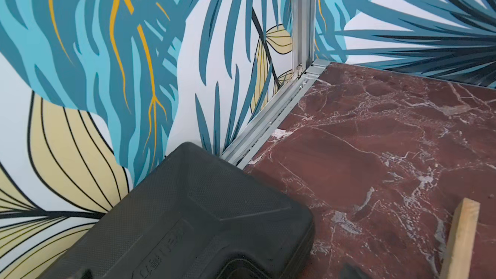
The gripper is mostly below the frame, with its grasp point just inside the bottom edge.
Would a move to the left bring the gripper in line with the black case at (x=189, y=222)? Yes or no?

Yes

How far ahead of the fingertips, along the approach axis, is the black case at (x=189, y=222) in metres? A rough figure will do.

Roughly 0.12 meters.

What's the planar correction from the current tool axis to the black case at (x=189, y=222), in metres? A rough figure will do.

Left: 0.03 meters, down: 0.09 meters.

